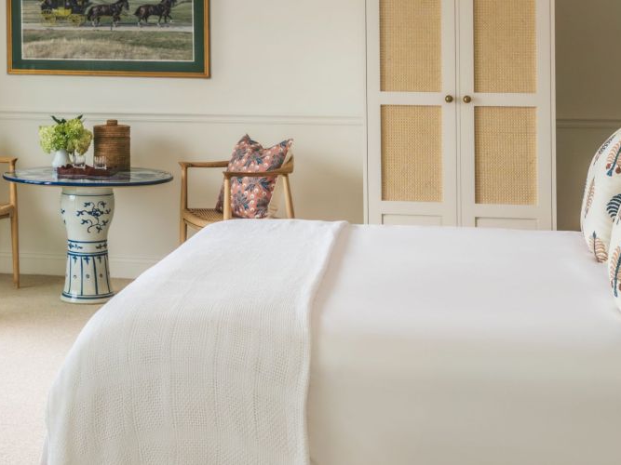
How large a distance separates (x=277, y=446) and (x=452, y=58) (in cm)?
322

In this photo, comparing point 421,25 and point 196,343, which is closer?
point 196,343

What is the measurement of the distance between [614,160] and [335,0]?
282cm

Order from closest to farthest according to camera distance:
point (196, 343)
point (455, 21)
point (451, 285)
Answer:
point (196, 343)
point (451, 285)
point (455, 21)

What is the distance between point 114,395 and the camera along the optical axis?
7.96ft

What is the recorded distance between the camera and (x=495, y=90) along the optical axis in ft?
17.6

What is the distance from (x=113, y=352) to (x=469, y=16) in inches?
126

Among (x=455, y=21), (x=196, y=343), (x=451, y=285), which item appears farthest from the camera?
(x=455, y=21)

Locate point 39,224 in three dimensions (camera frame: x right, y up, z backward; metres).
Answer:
(-1.30, 0.04, -6.29)

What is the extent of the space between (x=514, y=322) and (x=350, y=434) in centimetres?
38

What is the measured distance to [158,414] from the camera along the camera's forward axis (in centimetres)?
241

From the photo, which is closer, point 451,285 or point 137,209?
point 451,285

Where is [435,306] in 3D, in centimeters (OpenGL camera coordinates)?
(24, -14, -261)

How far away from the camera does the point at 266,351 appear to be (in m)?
2.39

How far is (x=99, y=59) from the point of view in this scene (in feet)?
19.8

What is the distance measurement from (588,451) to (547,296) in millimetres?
505

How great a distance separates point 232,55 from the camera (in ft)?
19.6

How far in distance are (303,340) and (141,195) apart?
12.7 feet

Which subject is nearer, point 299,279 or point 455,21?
point 299,279

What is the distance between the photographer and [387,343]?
2.39 meters

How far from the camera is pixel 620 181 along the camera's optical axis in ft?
10.4

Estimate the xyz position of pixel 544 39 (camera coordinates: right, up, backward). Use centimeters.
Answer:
(90, 75, -529)

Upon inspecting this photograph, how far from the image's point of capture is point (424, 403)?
2.33 m
